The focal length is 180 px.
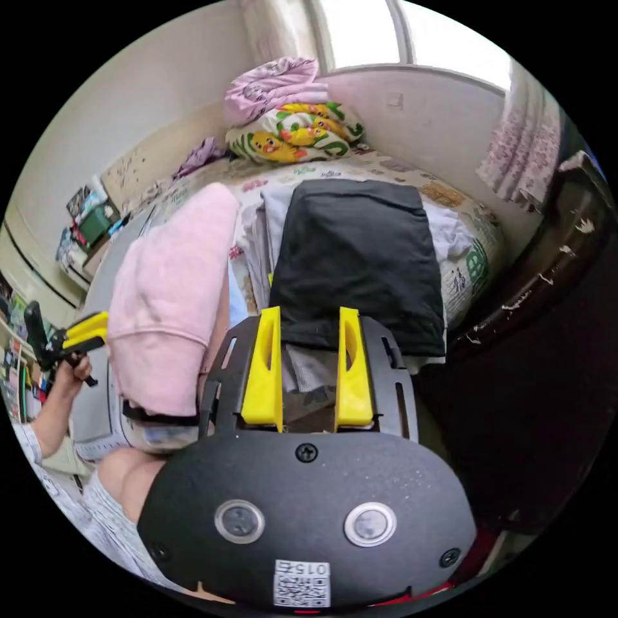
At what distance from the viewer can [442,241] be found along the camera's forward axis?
0.32 metres

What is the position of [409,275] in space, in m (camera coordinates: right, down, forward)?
(0.155, -0.055, 0.243)

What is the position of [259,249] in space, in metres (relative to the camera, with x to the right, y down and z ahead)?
(-0.087, -0.116, 0.319)

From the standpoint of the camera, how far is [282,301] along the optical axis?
0.893ft

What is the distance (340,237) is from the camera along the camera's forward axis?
251mm

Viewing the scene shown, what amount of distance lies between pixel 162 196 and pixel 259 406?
1.88 meters

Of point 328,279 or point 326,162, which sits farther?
point 326,162

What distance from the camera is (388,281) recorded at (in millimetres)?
243

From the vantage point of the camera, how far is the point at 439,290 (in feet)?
0.79

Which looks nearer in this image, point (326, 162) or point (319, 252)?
point (319, 252)

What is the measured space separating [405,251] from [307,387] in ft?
0.85

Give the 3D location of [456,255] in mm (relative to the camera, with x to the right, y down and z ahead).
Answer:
(368, -138, 342)

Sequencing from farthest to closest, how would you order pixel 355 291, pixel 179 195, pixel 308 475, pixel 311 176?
pixel 179 195 > pixel 311 176 > pixel 355 291 > pixel 308 475

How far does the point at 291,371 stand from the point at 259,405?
213mm

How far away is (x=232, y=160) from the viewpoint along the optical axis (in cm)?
105.6

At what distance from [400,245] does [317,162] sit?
0.82 metres

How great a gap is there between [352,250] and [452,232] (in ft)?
1.06

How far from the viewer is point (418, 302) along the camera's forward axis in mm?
235

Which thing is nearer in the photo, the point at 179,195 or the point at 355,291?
the point at 355,291

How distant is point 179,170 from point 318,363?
2.21 meters

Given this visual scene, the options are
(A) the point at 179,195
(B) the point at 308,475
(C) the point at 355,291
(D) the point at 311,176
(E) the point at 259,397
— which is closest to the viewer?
(B) the point at 308,475

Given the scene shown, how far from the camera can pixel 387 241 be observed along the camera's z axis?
0.819 ft

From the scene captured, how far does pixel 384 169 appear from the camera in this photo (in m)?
0.64
